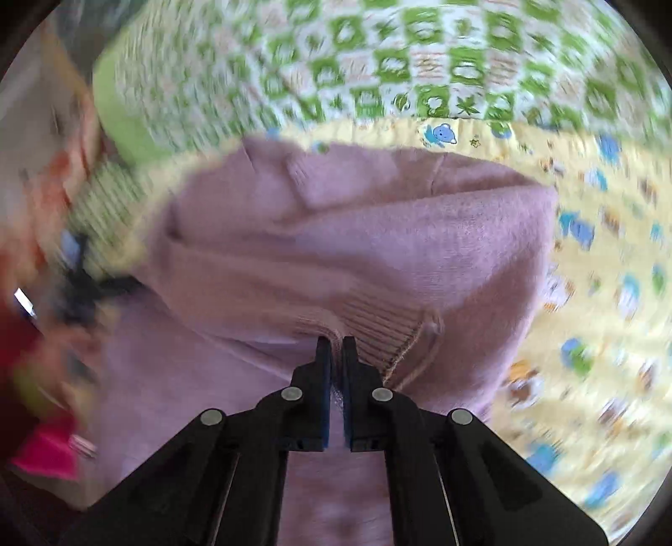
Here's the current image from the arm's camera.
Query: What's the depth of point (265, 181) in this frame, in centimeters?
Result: 26.5 cm
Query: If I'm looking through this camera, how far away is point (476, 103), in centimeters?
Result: 19.5 cm
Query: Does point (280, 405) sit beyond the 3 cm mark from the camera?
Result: yes
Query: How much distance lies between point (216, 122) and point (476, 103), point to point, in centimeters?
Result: 40.2 cm
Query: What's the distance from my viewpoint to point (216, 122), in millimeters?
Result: 361 mm
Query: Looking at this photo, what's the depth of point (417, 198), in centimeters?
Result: 17.8 cm
